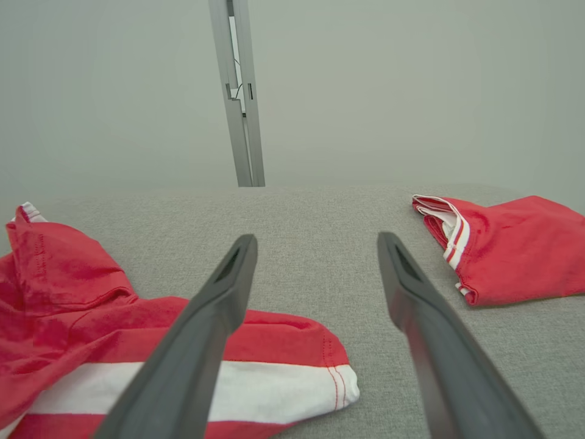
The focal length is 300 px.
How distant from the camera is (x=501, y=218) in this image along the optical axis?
1.025ft

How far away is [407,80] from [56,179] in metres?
0.977

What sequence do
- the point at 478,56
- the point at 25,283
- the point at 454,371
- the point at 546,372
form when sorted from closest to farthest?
the point at 454,371
the point at 546,372
the point at 25,283
the point at 478,56

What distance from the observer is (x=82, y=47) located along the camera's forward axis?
27.19 inches

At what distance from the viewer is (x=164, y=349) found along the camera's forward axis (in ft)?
0.214

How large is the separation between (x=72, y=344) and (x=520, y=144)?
36.11 inches

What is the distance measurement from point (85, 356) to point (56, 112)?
0.824m

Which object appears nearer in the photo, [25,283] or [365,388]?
[365,388]

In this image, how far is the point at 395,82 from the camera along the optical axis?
2.208 feet

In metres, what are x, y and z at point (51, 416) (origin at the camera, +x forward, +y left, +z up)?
(0.187, 0.150, -0.123)

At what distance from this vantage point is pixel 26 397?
0.171 m

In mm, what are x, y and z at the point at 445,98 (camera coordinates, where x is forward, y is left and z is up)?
(680, -356, 281)

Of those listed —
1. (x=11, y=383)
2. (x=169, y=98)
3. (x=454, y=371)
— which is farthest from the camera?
(x=169, y=98)

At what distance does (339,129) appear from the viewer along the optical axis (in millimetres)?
737

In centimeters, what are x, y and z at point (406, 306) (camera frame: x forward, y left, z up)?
(8.0, -3.1, -2.3)

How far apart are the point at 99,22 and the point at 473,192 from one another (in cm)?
84.0

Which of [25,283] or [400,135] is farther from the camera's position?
[400,135]

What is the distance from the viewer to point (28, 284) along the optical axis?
254mm

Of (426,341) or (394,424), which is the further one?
(394,424)

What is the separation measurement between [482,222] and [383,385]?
209 mm

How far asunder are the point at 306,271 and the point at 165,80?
0.641m

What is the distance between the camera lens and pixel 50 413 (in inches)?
7.39

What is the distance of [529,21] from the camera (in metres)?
0.590
